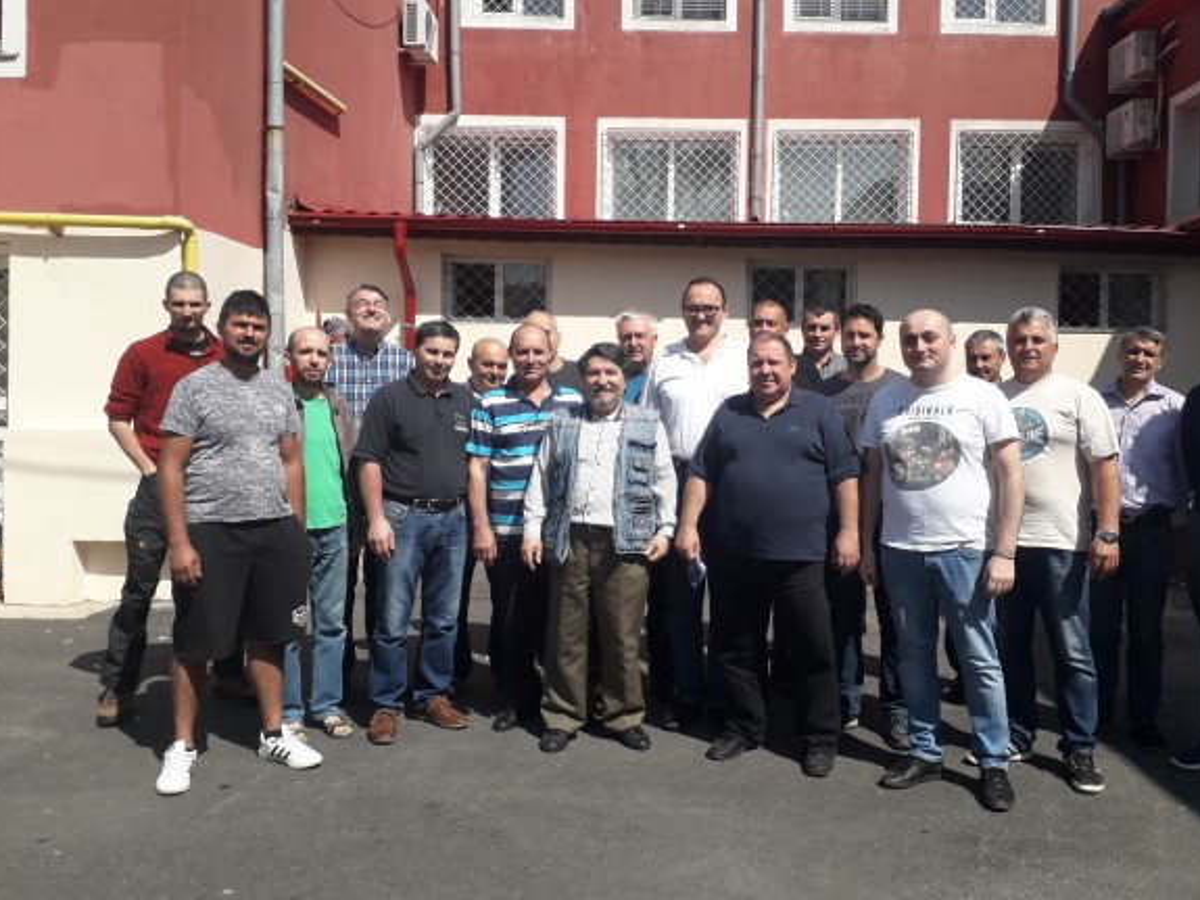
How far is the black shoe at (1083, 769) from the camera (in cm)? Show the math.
Edges: (1083, 750), (1083, 793)
Actual size across the line of sight: about 16.5 cm
Apparent size = 793 - 750 = 43 px
Focal length: about 1040 px
Depth = focal length * actual size / apparent size = 1040 * 16.5 / 43 = 399.1 cm
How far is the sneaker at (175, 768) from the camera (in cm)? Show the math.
Edges: (182, 741), (165, 796)
Actual size across the line of sight: about 21.0 cm
Apparent size = sqrt((182 - 165)^2 + (796 - 741)^2) = 58 px
Depth = focal length * actual size / apparent size = 1040 * 21.0 / 58 = 376.6 cm
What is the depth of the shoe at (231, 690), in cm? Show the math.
Edges: (212, 684), (255, 696)
Actual size across the line of sight: about 20.5 cm
Apparent size = sqrt((255 - 212)^2 + (696 - 684)^2) = 45 px
Depth = focal length * actual size / apparent size = 1040 * 20.5 / 45 = 473.8 cm
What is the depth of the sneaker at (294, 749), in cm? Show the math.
Edges: (259, 737), (323, 758)
Actual size across the line of sight: about 26.2 cm
Apparent size = sqrt((323 - 259)^2 + (758 - 737)^2) = 67 px
Depth = focal length * actual size / apparent size = 1040 * 26.2 / 67 = 406.7 cm
